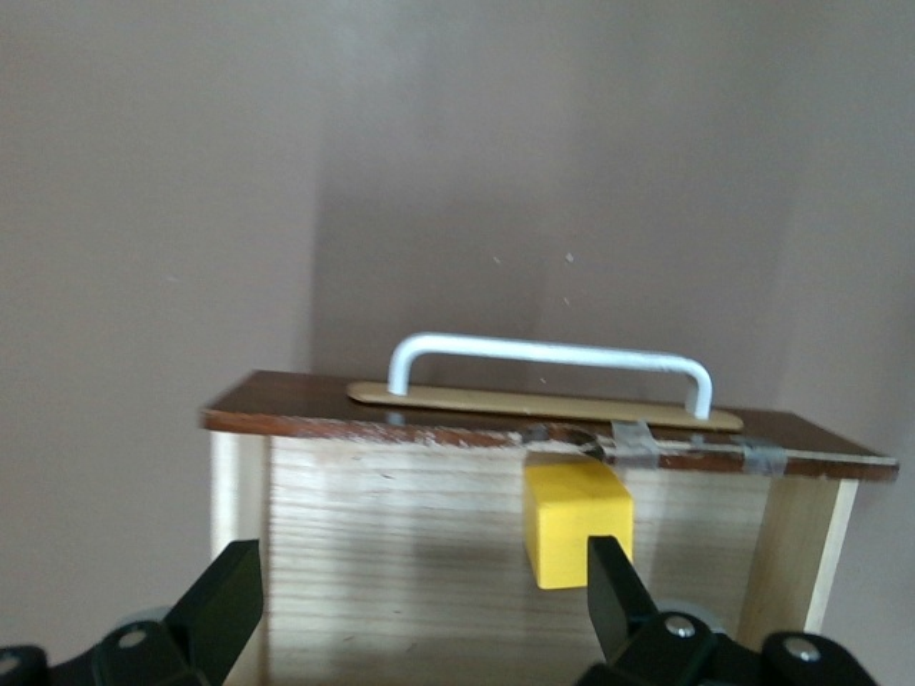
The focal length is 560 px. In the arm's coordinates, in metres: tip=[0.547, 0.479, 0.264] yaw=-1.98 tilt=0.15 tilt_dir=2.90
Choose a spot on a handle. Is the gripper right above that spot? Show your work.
Handle: pixel (421, 343)
Spot straight below the gripper: (429, 432)
Offset right in the picture: about -0.005 m
Offset up in the picture: about 0.031 m
Picture right, in the arm's axes = (cos(yaw), sin(yaw)) = (cos(-1.98), sin(-1.98)) = (-0.398, -0.917)
Picture up, in the arm's axes = (-sin(yaw), cos(yaw)) = (0.917, -0.398)
Move = offset right * picture right + offset up * picture up = -0.005 * (-0.398, -0.917) + 0.031 * (0.917, -0.398) = (0.030, -0.008) m
New position = tip + move = (0.547, 0.479) + (0.030, -0.008) = (0.577, 0.471) m
Distance to move = sqrt(0.030^2 + (-0.008)^2) = 0.031 m
Lined up (within 0.02 m)? 0.031 >= 0.02, so no
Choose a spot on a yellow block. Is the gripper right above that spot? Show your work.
Yellow block: pixel (576, 500)
Spot straight below the gripper: (429, 432)
Offset right in the picture: about 0.072 m
Offset up in the picture: about -0.048 m
Picture right, in the arm's axes = (cos(yaw), sin(yaw)) = (cos(-1.98), sin(-1.98)) = (-0.398, -0.917)
Picture up, in the arm's axes = (-sin(yaw), cos(yaw)) = (0.917, -0.398)
Move = offset right * picture right + offset up * picture up = 0.072 * (-0.398, -0.917) + (-0.048) * (0.917, -0.398) = (-0.073, -0.047) m
New position = tip + move = (0.547, 0.479) + (-0.073, -0.047) = (0.474, 0.432) m
Distance to move = sqrt((-0.073)^2 + (-0.047)^2) = 0.087 m
Lined up (within 0.02 m)? 0.087 >= 0.02, so no
